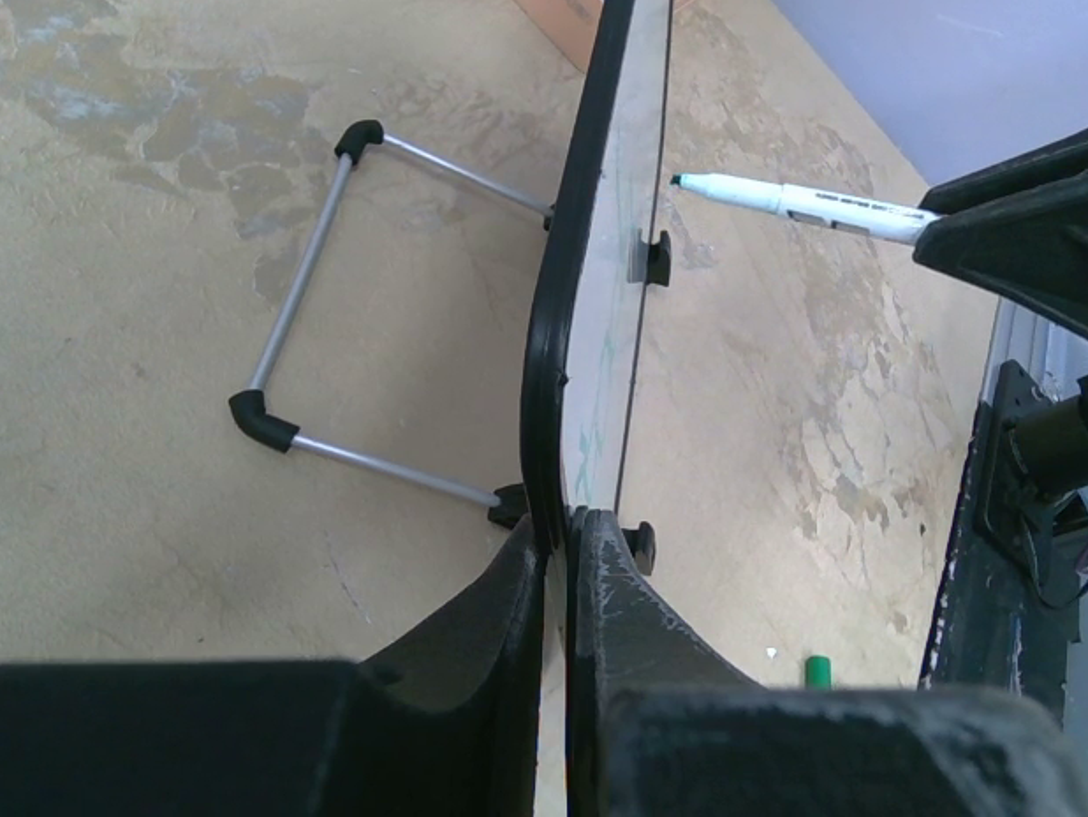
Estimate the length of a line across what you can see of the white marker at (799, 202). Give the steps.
Actual span ~ 7.2 cm
Edges: (673, 176), (923, 228)
Span in pixels = sqrt((923 - 673)**2 + (228 - 176)**2) = 255 px
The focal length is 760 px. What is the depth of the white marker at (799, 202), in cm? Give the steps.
Depth = focal length * actual span / span in pixels = 760 * 7.2 / 255 = 21.5 cm
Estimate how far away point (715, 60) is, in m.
0.565
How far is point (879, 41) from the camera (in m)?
0.691
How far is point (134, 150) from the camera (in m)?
0.277
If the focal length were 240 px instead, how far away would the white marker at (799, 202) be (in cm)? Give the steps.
Depth = focal length * actual span / span in pixels = 240 * 7.2 / 255 = 6.8 cm
